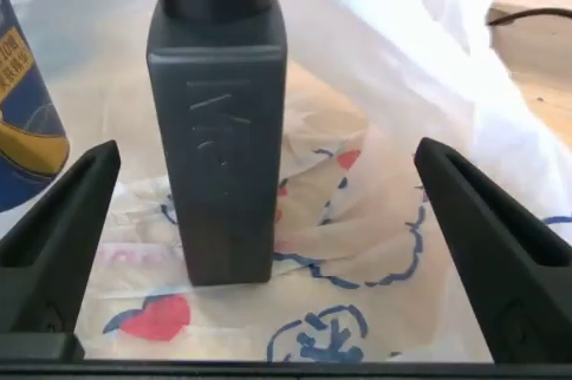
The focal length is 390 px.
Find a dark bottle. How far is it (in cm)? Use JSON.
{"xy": [215, 48], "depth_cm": 8.3}
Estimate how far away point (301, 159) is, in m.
0.202
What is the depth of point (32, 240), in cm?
8.4
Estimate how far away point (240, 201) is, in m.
0.113
